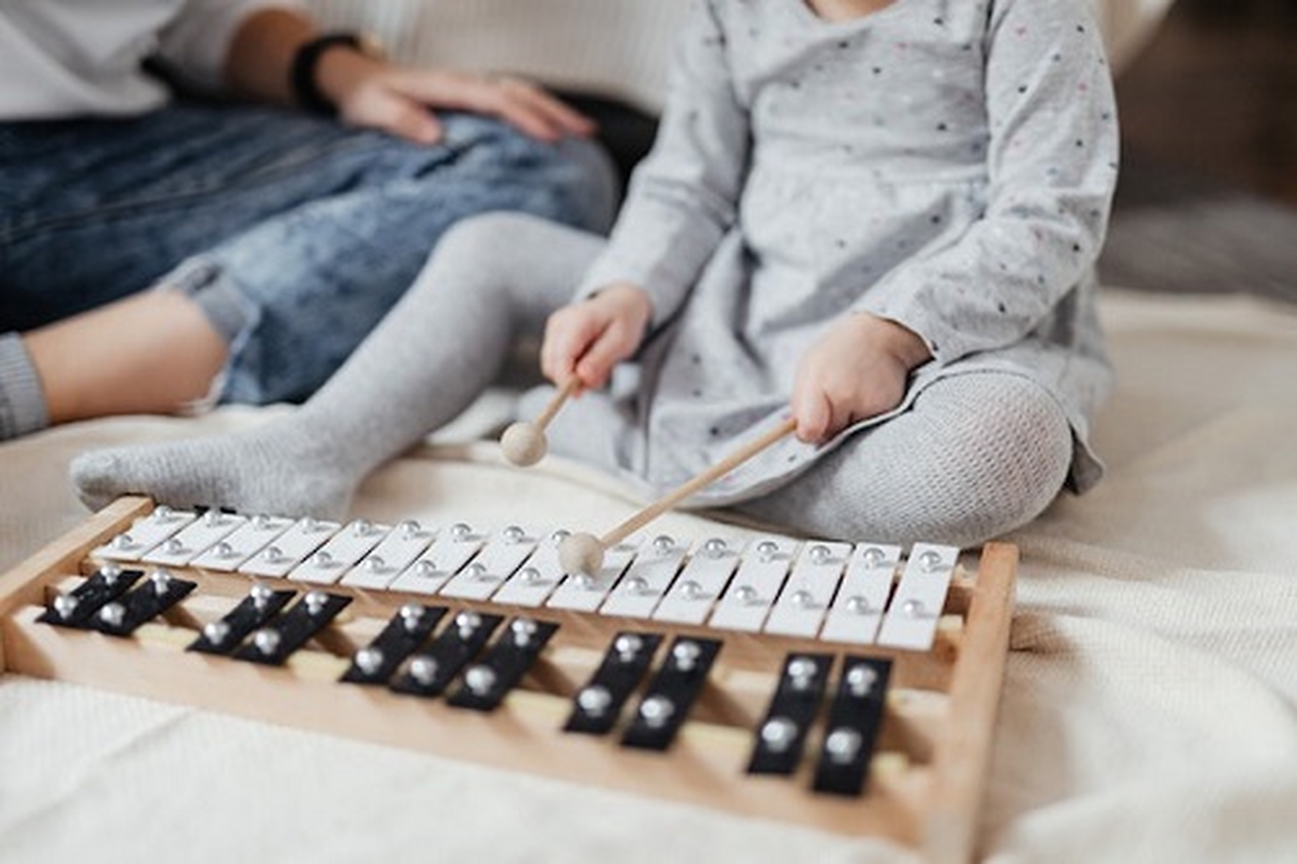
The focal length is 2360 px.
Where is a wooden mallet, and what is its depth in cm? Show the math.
Position in the image: (595, 546)
Opposite edges: (564, 566), (795, 421)
Apparent size = √((795 − 564)² + (566 − 421)²) = 273 px
Real size ≈ 12.3 cm
Distance = focal length × real size / apparent size = 2360 × 12.3 / 273 = 106.3 cm
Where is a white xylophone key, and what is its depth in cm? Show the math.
Position in the image: (242, 543)
Opposite edges: (195, 566), (291, 520)
Apparent size = √((291 − 195)² + (566 − 520)²) = 106 px
Real size ≈ 5.1 cm
Distance = focal length × real size / apparent size = 2360 × 5.1 / 106 = 113.5 cm
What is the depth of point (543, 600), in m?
1.058
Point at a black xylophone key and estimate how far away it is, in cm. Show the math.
Position in the image: (852, 725)
Opposite edges: (833, 792), (872, 657)
Apparent size = √((872 − 833)² + (792 − 657)²) = 141 px
Real size ≈ 5.7 cm
Distance = focal length × real size / apparent size = 2360 × 5.7 / 141 = 95.4 cm
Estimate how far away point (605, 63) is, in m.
1.874
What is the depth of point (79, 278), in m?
1.462
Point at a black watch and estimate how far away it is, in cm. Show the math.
Position in the image: (309, 71)
Opposite edges: (299, 105), (341, 35)
Apparent size = √((341 − 299)² + (105 − 35)²) = 82 px
Real size ≈ 5.7 cm
Distance = focal length × real size / apparent size = 2360 × 5.7 / 82 = 164.0 cm
